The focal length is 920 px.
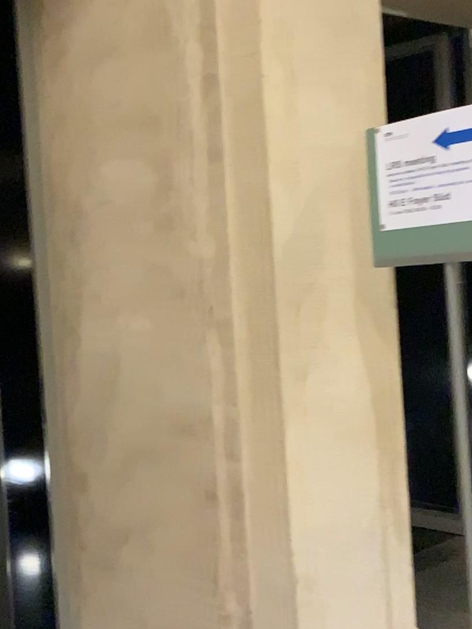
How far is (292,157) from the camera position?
260 centimetres

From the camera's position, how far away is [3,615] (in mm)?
3572

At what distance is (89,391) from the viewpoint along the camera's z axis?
9.46ft

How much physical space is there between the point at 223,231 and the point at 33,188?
0.71 metres

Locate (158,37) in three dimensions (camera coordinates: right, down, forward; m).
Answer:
(-0.22, -0.81, 2.64)

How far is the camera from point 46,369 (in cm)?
296

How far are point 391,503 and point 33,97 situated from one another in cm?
171

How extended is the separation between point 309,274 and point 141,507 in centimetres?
88

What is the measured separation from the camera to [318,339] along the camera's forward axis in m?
2.68

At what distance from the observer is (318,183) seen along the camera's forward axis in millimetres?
2667

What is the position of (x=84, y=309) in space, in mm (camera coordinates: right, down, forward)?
(-473, -17, 2866)

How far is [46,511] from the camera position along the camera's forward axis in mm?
3055

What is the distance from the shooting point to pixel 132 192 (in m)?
2.73

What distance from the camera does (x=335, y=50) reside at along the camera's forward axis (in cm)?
272

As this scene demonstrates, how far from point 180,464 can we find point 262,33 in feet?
4.11

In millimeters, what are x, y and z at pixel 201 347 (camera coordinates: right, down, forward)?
(-99, 96, 2652)
